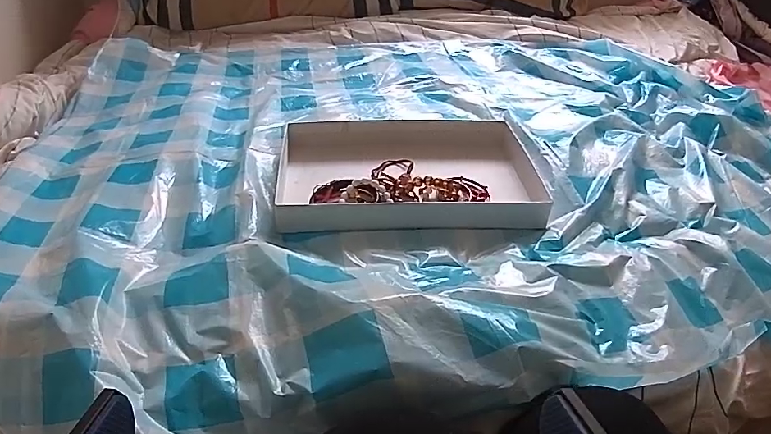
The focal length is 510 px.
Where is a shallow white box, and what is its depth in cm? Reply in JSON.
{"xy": [481, 149], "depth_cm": 63.3}
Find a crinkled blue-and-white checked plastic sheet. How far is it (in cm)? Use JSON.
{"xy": [125, 257], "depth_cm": 45.7}
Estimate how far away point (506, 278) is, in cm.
41.3
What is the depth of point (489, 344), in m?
0.329
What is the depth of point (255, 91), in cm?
86.8
